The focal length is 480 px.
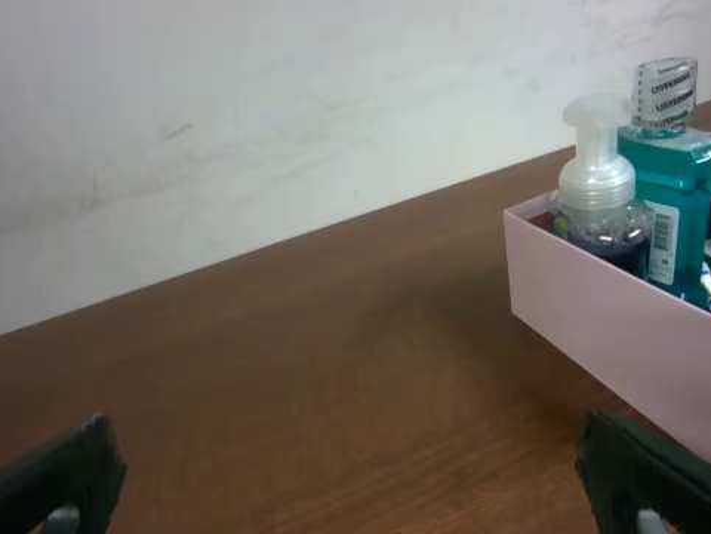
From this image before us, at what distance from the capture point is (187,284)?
1.937 ft

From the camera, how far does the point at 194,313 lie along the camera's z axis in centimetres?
52.2

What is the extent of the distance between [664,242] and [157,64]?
1.650 ft

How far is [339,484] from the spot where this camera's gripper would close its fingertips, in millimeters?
220

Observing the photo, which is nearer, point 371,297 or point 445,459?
point 445,459

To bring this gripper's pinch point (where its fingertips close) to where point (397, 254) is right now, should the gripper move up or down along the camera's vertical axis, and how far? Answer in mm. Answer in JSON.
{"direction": "up", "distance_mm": 48}

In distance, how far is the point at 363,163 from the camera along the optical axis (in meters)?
0.62

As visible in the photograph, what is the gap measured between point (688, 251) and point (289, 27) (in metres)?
0.45

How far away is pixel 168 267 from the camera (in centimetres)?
61.0

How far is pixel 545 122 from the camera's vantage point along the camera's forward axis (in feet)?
2.15

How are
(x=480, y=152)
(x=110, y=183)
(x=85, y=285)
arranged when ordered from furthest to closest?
(x=480, y=152), (x=85, y=285), (x=110, y=183)

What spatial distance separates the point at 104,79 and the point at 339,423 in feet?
1.44

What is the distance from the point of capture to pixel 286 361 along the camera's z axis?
1.347ft

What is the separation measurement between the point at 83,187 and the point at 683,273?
584 millimetres

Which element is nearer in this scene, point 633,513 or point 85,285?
point 633,513

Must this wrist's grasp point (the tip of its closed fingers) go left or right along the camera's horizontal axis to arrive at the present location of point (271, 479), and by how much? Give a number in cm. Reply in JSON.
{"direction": "left", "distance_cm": 5.3}

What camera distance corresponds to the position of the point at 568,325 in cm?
32.4

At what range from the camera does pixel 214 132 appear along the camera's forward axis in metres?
0.56

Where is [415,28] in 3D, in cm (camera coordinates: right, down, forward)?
(7.1, -28.0, 56.4)

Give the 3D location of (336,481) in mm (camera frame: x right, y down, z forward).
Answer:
(-11, 132, 294)

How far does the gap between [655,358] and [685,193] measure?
101 mm

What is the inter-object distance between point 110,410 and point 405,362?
0.26 metres

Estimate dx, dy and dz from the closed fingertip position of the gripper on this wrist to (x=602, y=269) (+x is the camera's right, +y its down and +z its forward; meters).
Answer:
(0.140, -0.033, 0.174)

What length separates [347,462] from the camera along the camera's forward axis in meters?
0.30

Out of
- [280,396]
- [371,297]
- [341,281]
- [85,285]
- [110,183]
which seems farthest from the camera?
[85,285]

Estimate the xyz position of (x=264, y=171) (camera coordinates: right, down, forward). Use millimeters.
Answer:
(-111, -117, 589)

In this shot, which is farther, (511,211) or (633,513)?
(511,211)
